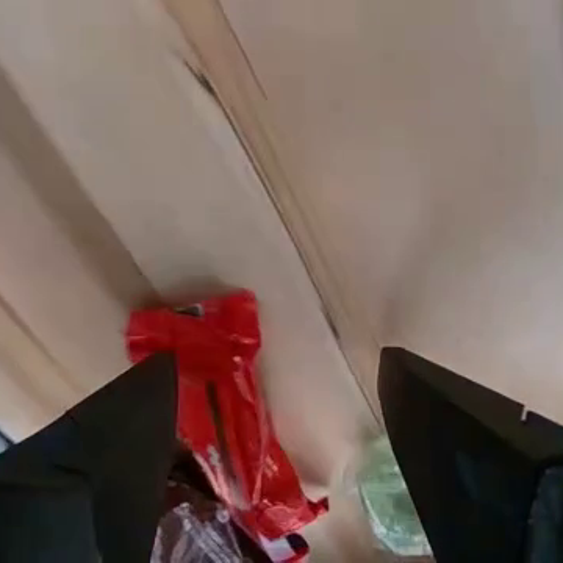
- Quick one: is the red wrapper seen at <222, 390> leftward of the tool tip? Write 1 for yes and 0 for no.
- 1
